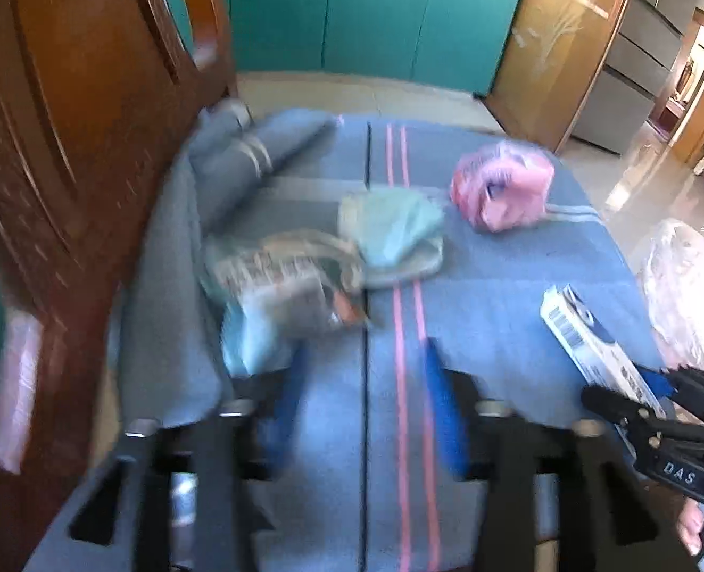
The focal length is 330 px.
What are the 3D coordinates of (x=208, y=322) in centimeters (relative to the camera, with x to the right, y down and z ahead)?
(-7.1, 1.9, 15.1)

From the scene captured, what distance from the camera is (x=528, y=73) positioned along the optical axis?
3.361 feet

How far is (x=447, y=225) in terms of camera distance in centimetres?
24.4

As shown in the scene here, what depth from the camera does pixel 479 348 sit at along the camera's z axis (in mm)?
188

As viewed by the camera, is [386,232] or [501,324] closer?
[386,232]

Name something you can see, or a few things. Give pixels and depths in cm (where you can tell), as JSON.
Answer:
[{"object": "crumpled blue face mask", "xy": [392, 234], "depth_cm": 17.7}, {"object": "pink plastic bag", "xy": [502, 187], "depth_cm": 20.5}, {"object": "carved wooden chair", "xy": [57, 136]}, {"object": "clear labelled wrapper", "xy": [281, 285]}]

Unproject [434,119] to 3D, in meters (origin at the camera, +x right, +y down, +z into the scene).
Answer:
(0.344, -0.694, 1.210)

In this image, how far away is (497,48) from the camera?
1.137 metres

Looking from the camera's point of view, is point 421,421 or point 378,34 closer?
point 421,421

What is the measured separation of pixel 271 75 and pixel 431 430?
157.0 centimetres

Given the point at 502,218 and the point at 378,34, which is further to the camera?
the point at 378,34

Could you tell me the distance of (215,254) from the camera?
0.151m

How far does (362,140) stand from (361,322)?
190 mm

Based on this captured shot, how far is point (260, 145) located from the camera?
0.220 metres

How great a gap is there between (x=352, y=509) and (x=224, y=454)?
103mm

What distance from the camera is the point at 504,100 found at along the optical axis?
1.250m

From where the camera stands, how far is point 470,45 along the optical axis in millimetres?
1139

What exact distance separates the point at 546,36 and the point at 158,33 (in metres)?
1.421
